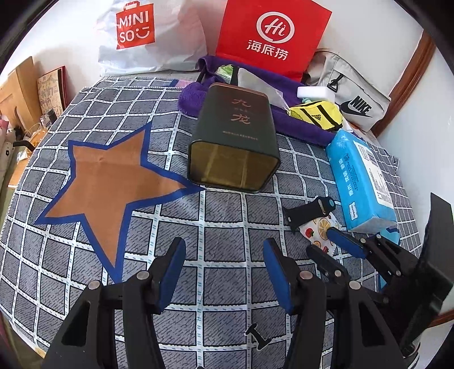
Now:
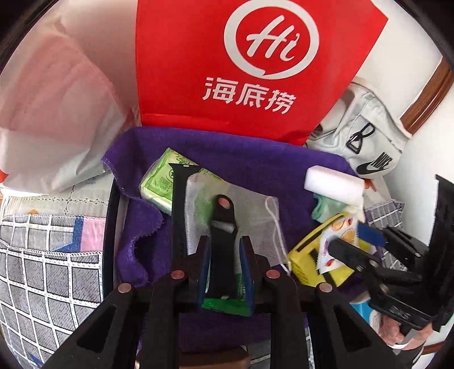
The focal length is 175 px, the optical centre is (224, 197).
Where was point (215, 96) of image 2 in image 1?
[252, 48]
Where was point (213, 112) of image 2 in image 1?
[251, 56]
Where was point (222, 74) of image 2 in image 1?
[255, 39]
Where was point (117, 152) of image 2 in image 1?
[207, 58]
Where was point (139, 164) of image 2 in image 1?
[214, 67]
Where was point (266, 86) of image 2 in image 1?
[274, 46]
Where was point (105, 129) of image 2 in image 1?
[199, 52]
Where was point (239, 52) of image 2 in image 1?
[262, 31]
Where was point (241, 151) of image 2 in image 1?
[263, 75]
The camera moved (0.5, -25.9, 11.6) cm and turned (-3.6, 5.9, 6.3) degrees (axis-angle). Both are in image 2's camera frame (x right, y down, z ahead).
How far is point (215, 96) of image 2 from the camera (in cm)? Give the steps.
Match in image 1: (252, 48)
Lens distortion: too large to triangulate
Depth ≈ 15.0 cm
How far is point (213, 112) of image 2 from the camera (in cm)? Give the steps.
Match in image 1: (251, 56)
Lens distortion: too large to triangulate
Depth ≈ 16.8 cm
